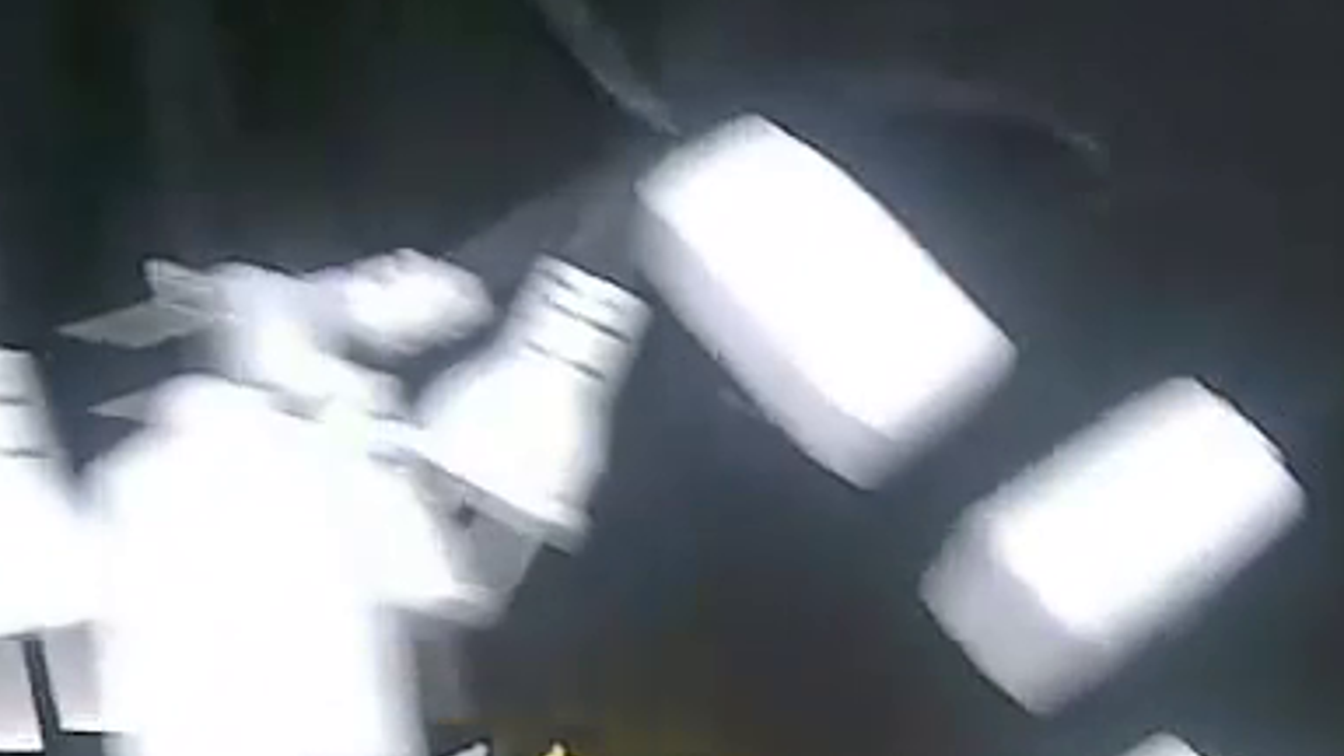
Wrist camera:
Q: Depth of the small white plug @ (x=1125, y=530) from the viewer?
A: 8.8 in.
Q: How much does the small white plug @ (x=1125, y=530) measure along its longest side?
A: 2.1 in.
